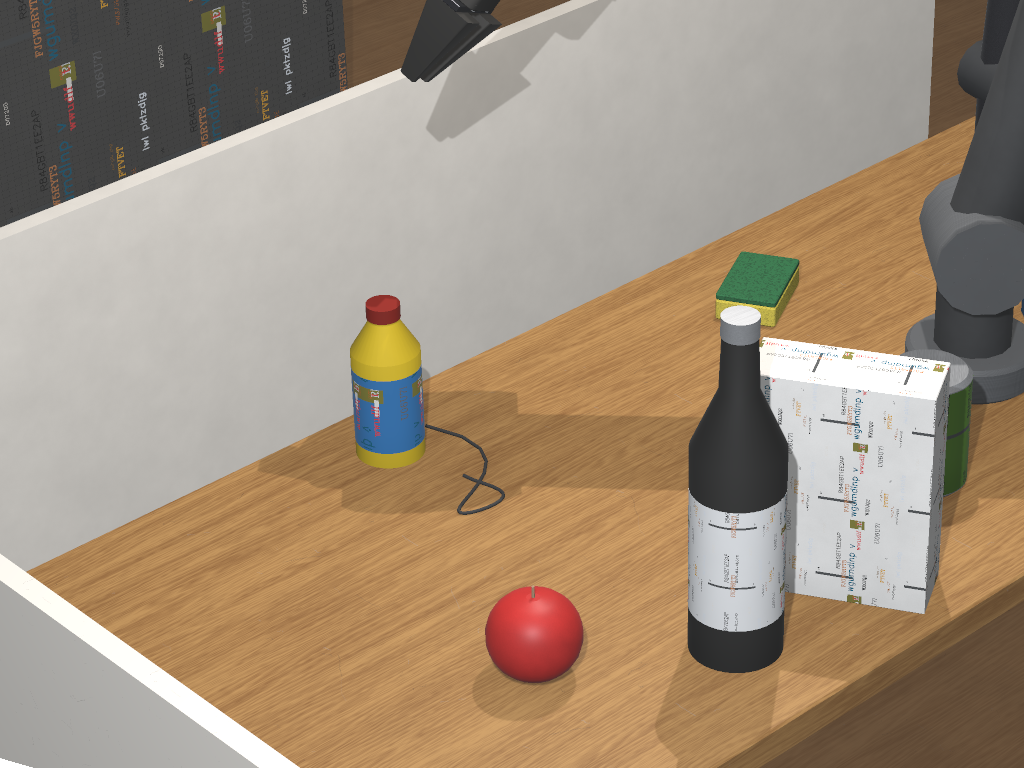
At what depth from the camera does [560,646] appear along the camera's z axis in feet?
7.450

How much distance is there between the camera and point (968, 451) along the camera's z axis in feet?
8.287

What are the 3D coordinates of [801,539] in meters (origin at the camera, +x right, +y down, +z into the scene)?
(0.233, 0.125, 2.373)

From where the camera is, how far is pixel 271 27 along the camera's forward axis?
4.479 metres

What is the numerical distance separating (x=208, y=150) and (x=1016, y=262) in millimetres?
777

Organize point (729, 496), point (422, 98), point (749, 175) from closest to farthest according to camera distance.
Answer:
point (729, 496) < point (422, 98) < point (749, 175)

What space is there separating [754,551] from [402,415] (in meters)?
0.425

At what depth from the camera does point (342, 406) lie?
3.060 m

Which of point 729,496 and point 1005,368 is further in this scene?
point 1005,368

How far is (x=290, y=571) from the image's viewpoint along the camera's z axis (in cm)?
244.9

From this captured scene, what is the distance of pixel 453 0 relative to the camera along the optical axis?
246.9cm

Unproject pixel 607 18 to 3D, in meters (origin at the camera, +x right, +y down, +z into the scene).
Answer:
(0.101, -0.386, 3.118)

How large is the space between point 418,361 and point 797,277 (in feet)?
1.517

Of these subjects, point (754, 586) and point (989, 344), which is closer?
point (754, 586)

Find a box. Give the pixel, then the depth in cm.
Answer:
(860, 470), 232.2 cm

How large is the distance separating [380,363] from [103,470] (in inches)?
17.74

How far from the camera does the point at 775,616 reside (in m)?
2.300

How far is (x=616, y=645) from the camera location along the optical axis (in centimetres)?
234.8
